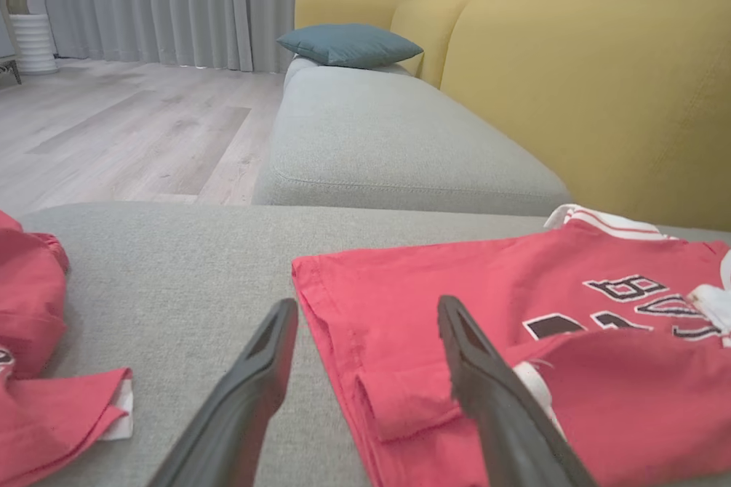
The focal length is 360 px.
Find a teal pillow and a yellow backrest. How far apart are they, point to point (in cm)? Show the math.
Teal pillow: pixel (357, 46), depth ~ 144.6 cm
Yellow backrest: pixel (661, 95), depth ~ 51.8 cm
Offset across the image ~ 83.2 cm
Depth offset = 144.6 - 51.8 = 92.8 cm
Straight-line distance = sqrt(offset across the image**2 + depth offset**2) = sqrt(83.2**2 + 92.8**2) = 124.6 cm
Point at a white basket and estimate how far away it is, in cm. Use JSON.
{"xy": [31, 24], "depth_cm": 221.1}
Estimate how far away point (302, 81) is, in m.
1.117
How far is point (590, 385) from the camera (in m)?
0.186
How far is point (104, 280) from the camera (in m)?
0.252
